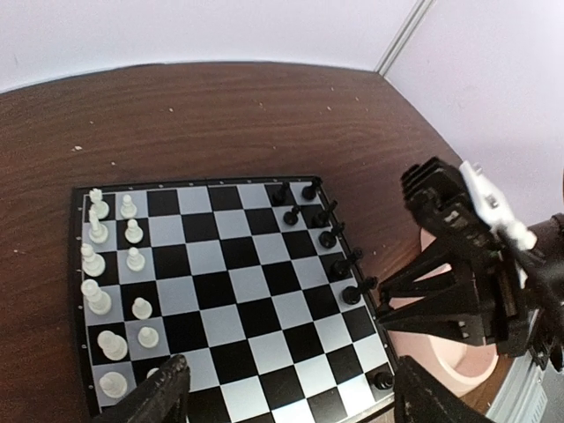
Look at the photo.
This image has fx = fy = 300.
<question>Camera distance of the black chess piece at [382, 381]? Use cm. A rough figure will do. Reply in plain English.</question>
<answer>Maybe 24 cm.</answer>
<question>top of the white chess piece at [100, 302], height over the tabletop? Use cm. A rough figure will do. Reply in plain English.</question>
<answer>It reaches 5 cm.</answer>
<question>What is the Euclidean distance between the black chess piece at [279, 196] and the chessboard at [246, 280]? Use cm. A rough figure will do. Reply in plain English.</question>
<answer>Just about 10 cm.</answer>
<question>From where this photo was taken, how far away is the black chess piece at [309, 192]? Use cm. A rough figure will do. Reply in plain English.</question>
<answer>The camera is 34 cm from the black chess piece at [309, 192].</answer>
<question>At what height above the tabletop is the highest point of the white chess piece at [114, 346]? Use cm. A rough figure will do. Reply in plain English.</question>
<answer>Its top is 5 cm up.</answer>
